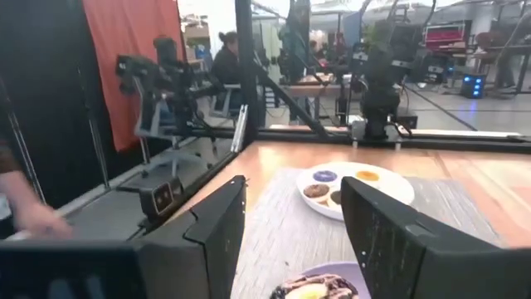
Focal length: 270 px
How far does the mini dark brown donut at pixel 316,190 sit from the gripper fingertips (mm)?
377
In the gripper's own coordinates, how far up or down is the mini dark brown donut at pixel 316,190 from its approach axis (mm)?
down by 176
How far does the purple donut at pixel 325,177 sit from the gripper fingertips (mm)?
428
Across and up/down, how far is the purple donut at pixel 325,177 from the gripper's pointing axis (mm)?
right by 106, down by 176
